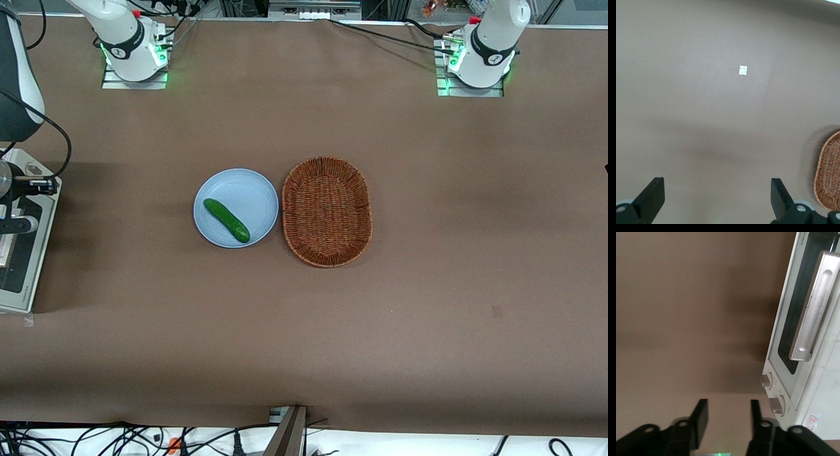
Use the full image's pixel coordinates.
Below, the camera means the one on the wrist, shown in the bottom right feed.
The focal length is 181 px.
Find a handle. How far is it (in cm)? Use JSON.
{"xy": [817, 307], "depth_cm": 21.1}
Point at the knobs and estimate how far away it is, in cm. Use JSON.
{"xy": [776, 405], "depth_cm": 31.2}
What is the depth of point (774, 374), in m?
0.364
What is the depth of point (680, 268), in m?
0.335
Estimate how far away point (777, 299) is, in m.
0.394
